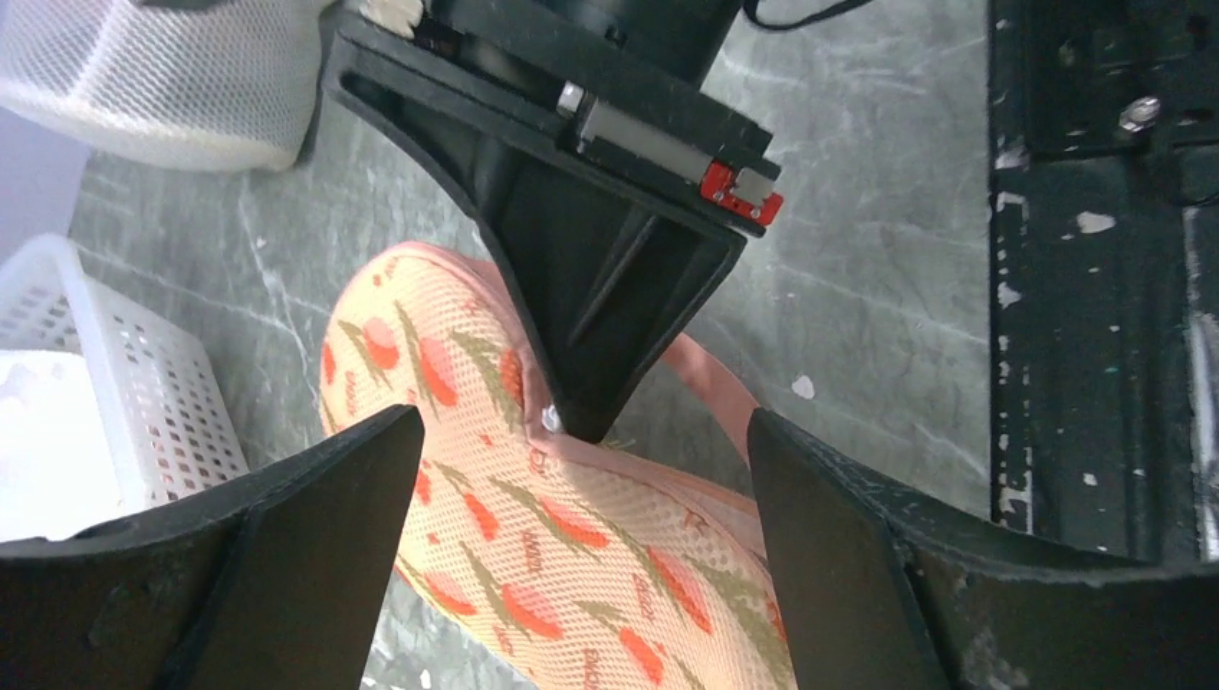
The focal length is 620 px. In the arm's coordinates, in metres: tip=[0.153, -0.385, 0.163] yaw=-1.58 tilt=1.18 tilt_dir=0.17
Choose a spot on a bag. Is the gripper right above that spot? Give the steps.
Bag: at (577, 549)
Where the gripper would land: (725, 467)
Error right in the image ≈ -0.031 m
Error up in the image ≈ -0.033 m
Image right, in the arm's axes = (cos(yaw), sin(yaw)) = (cos(-1.58), sin(-1.58)) = (-0.009, -1.000)
Image up, in the arm's axes = (-sin(yaw), cos(yaw)) = (1.000, -0.009)
Move = error right × image right + error up × image up = -0.031 × (-0.009, -1.000) + (-0.033) × (1.000, -0.009) = (-0.033, 0.031) m
New position = tip + move = (0.153, -0.385) + (-0.033, 0.031) = (0.120, -0.354) m
Length of the move = √((-0.033)² + 0.031²) = 0.045 m
Lined up (within 0.02 m)? 0.045 ≥ 0.02, so no
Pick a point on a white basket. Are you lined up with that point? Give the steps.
White basket: at (176, 452)
Where the gripper would land: (725, 467)
Error right in the image ≈ -0.288 m
Error up in the image ≈ 0.007 m
Image right, in the arm's axes = (cos(yaw), sin(yaw)) = (cos(-1.58), sin(-1.58)) = (-0.009, -1.000)
Image up, in the arm's axes = (-sin(yaw), cos(yaw)) = (1.000, -0.009)
Move = error right × image right + error up × image up = -0.288 × (-0.009, -1.000) + 0.007 × (1.000, -0.009) = (0.010, 0.288) m
New position = tip + move = (0.153, -0.385) + (0.010, 0.288) = (0.163, -0.097) m
Length of the move = √(0.010² + 0.288²) = 0.288 m
Lined up (within 0.02 m)? 0.288 ≥ 0.02, so no
